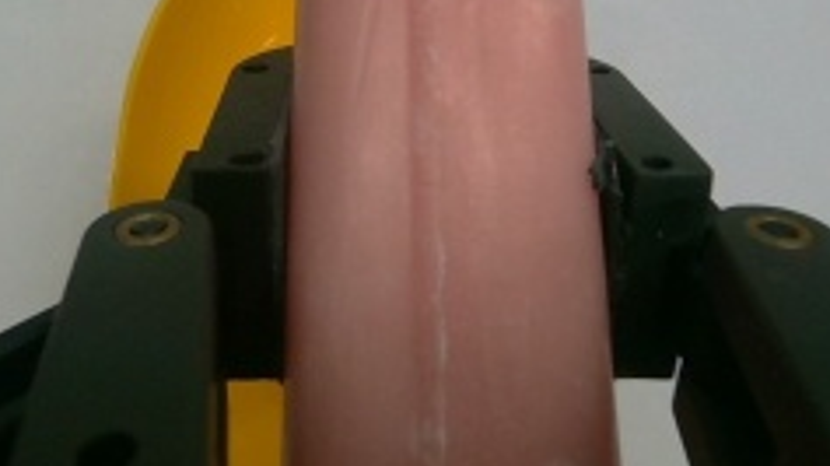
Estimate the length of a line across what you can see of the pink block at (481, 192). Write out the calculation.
Real size ≈ 3.2 cm
Endpoints: (292, 192), (593, 192)
Apparent size = 593 - 292 = 301 px
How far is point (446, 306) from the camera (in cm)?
7.2
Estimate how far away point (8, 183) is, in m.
0.173
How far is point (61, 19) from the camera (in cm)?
18.7
